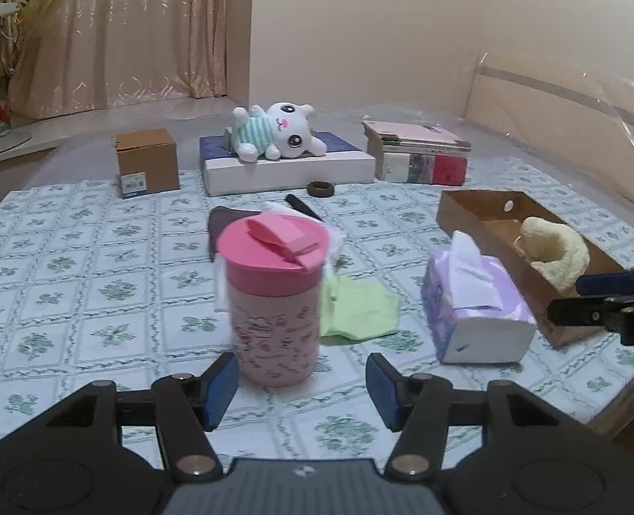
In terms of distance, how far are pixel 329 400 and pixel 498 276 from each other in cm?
23.3

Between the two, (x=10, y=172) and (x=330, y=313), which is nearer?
(x=330, y=313)

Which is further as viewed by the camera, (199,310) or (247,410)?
(199,310)

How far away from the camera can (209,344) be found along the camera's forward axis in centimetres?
35.9

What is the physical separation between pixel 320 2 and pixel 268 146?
1087mm

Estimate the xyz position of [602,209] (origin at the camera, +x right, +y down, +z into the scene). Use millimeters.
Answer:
(893, -159, 882)

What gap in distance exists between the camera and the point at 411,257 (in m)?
0.538

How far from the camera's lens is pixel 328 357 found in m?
0.361

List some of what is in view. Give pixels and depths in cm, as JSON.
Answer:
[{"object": "pink cup", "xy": [273, 299], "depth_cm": 27.5}]

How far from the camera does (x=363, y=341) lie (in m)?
0.384

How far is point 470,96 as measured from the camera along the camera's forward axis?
180.3 centimetres

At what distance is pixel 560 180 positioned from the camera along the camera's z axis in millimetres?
1074

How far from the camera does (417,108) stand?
1.682 meters

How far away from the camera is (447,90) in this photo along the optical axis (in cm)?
174.4

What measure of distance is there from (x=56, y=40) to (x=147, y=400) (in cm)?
237.6

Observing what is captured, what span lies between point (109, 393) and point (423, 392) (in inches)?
3.29

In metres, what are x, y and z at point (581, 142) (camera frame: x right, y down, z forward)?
(1.144, -0.506, 1.219)

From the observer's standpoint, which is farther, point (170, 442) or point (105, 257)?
point (105, 257)
